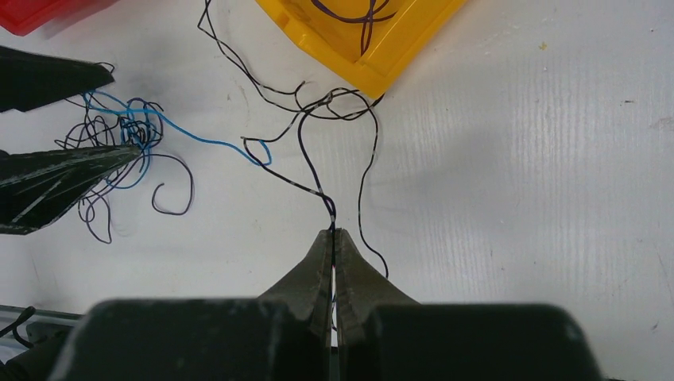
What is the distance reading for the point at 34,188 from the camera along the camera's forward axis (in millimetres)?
203

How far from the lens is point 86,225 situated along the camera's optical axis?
417 mm

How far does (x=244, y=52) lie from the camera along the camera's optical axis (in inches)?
11.43

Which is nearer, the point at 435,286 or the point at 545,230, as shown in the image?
the point at 545,230

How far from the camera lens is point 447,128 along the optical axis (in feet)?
0.786

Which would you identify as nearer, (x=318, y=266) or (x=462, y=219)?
(x=318, y=266)

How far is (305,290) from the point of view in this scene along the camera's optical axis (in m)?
0.081

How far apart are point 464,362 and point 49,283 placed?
0.618 metres

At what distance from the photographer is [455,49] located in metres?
0.227

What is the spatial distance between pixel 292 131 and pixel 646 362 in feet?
0.977

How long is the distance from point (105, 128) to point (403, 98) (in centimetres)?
32.4

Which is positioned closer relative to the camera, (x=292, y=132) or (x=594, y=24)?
(x=594, y=24)

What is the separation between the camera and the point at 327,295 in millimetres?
78

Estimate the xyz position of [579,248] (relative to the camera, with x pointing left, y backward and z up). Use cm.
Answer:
(-16.2, -22.1, -3.9)

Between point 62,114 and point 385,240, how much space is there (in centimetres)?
39.3

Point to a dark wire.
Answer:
[314,171]

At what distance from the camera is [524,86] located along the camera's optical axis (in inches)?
8.52

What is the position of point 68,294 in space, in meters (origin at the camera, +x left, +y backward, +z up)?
(0.362, -0.465, -0.144)
